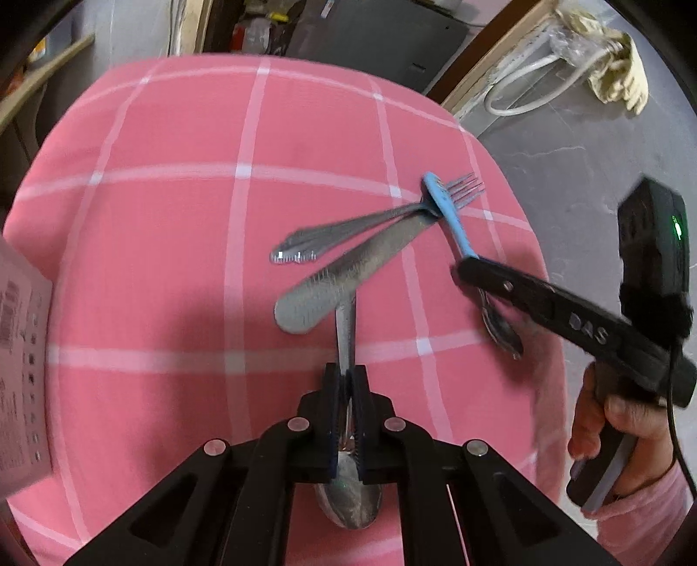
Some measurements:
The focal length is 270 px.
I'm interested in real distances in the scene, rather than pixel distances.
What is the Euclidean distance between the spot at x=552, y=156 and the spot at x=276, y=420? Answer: 0.761 m
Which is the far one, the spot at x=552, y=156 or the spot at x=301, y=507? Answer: the spot at x=552, y=156
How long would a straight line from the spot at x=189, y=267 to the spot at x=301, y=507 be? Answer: 0.124 m
